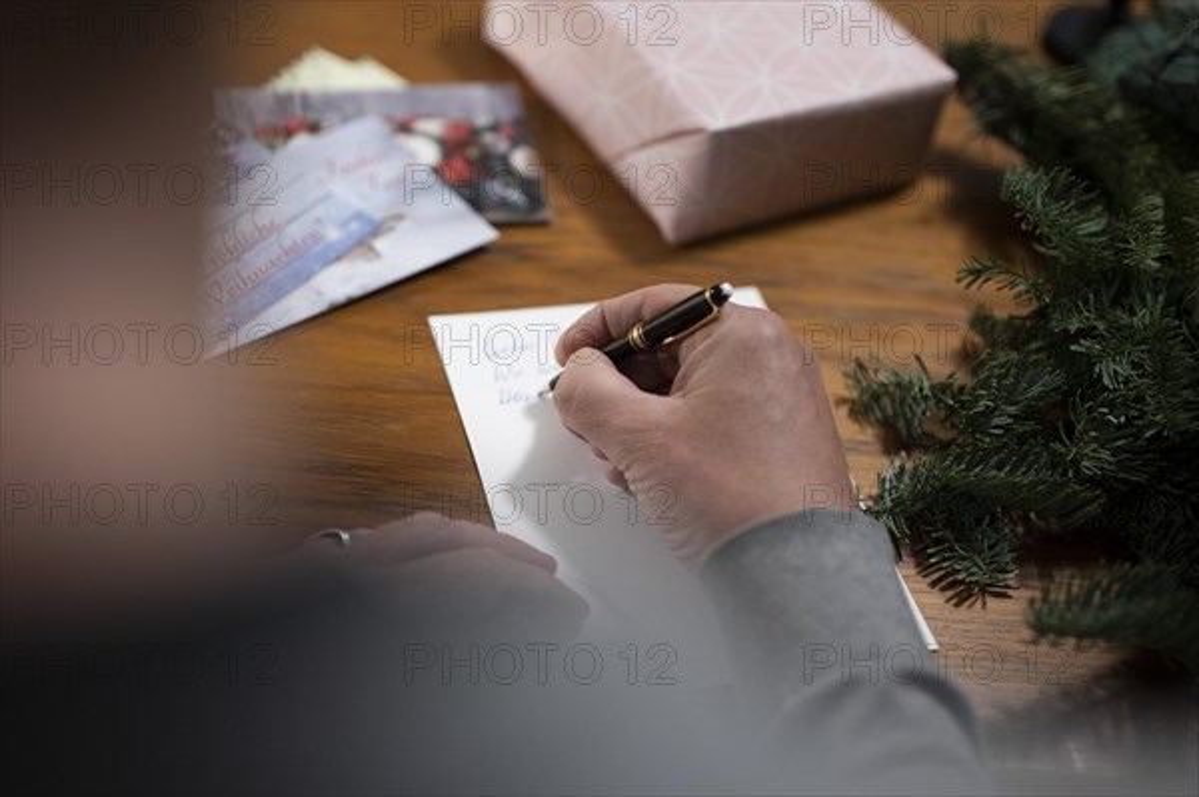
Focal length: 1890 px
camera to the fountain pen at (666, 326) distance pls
95.5 centimeters
